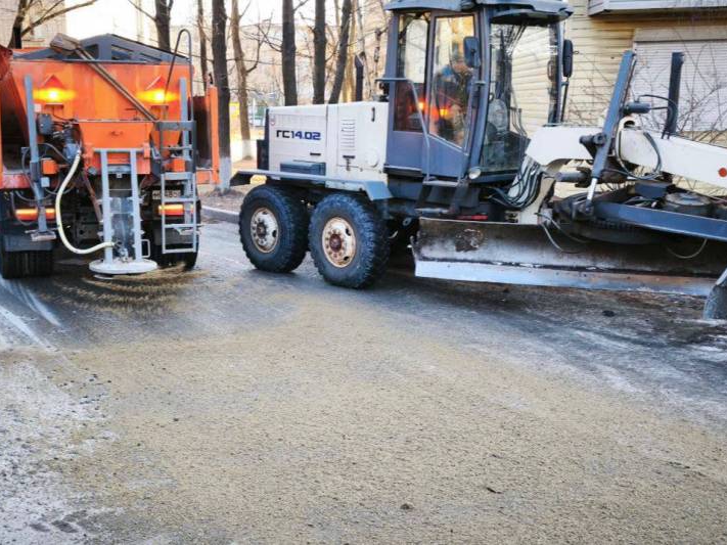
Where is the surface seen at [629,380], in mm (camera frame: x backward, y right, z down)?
(-6424, 1940, 792)

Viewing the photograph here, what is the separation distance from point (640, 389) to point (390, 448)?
2154 millimetres

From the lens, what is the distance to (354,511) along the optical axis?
14.0 feet

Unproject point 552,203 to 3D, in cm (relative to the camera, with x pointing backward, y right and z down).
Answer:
(-828, 178, -65)

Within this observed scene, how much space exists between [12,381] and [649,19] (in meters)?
13.8

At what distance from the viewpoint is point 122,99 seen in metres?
9.64

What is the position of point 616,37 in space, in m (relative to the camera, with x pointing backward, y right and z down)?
(-16.35, 4.69, -4.37)

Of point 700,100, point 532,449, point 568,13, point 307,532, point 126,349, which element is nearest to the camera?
point 307,532

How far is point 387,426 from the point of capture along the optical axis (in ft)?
17.8

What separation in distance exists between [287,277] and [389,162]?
197 cm

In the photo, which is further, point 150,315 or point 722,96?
point 722,96

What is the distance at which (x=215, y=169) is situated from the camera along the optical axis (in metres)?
10.5

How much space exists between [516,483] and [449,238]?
443 centimetres

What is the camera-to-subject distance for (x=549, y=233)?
825 centimetres

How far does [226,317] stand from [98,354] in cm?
158

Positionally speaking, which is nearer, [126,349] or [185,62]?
[126,349]

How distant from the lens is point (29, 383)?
6138 mm

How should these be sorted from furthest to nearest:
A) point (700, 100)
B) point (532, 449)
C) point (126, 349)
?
point (700, 100) → point (126, 349) → point (532, 449)

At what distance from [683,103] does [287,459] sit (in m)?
13.4

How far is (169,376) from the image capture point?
638 centimetres

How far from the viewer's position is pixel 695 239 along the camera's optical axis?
7.45 m

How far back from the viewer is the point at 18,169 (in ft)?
30.6

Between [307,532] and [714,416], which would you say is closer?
[307,532]
